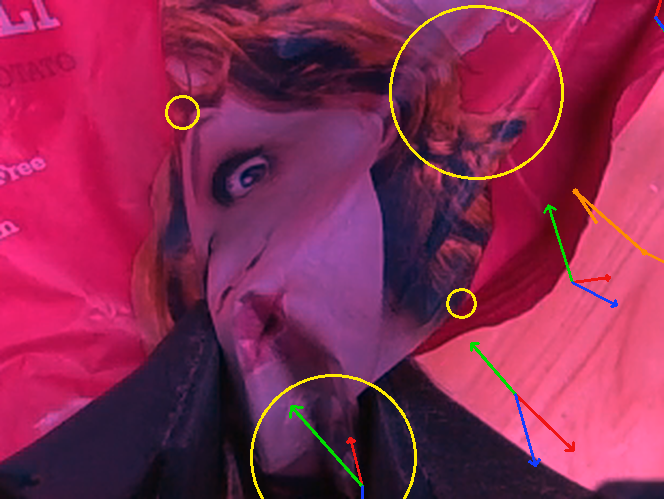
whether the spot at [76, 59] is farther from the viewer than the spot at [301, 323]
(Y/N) Y
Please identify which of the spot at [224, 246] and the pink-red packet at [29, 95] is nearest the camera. the spot at [224, 246]
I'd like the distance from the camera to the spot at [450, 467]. 3.2 inches
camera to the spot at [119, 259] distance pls 5.8 inches
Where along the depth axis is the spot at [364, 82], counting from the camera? 3.9 inches
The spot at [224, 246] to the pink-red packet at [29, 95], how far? 2.5 inches
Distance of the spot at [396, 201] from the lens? 3.9 inches
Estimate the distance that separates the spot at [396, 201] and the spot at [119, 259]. 2.6 inches
